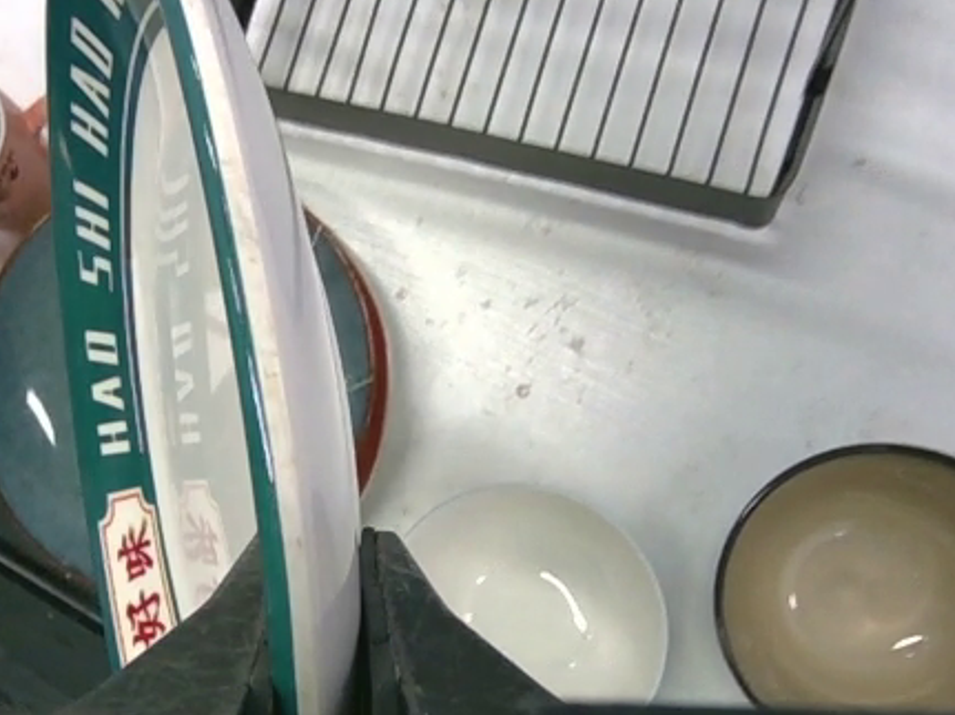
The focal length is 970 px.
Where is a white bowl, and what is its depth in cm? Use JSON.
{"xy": [537, 572], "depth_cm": 44.2}
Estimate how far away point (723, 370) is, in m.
0.445
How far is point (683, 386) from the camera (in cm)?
45.0
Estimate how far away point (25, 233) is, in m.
0.533
